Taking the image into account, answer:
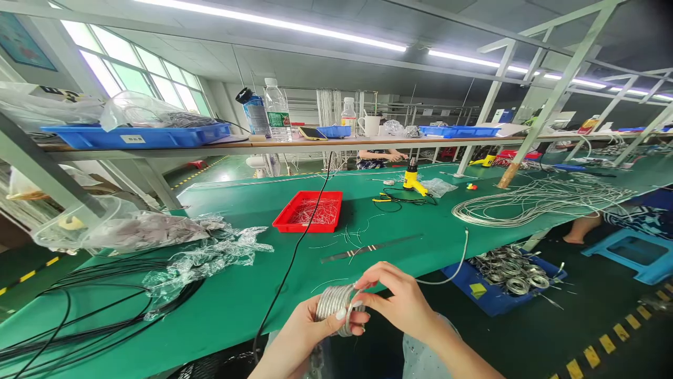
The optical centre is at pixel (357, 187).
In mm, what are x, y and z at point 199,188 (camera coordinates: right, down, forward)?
(-1051, 5, 1125)

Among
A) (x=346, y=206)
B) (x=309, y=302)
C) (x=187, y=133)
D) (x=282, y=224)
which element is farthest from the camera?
(x=346, y=206)

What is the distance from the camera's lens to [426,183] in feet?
4.08

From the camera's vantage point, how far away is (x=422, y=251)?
58.7 centimetres

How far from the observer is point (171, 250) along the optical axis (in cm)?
57.8

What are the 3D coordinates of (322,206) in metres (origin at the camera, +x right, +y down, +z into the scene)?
(-0.180, 0.126, 0.890)

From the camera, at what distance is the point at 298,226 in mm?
678

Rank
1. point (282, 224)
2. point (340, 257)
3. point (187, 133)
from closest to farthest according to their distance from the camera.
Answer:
point (187, 133)
point (340, 257)
point (282, 224)

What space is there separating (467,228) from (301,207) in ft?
2.56

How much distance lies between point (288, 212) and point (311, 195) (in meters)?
0.20

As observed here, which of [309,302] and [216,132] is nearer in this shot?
[309,302]

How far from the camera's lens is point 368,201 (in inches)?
37.66

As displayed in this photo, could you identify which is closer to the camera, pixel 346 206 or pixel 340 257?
pixel 340 257

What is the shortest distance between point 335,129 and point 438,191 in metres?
0.83

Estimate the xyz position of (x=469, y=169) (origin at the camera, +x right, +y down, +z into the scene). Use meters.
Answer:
(1.308, -0.283, 1.962)

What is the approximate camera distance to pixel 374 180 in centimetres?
129.6

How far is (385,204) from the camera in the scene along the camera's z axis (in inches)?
36.87

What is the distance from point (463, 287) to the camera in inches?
43.26

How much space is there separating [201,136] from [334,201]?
2.021 feet

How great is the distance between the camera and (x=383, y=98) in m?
6.53

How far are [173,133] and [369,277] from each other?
0.59 meters

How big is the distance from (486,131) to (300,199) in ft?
3.62

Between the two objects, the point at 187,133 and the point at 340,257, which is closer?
the point at 187,133
